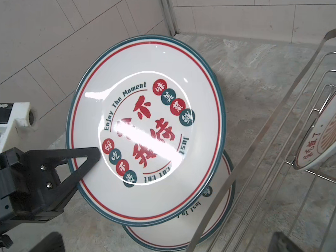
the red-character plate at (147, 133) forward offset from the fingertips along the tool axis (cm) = 15.8
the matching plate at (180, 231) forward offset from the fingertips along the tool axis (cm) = 14.8
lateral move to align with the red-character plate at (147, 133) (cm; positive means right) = -1.3
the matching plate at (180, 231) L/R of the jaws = right
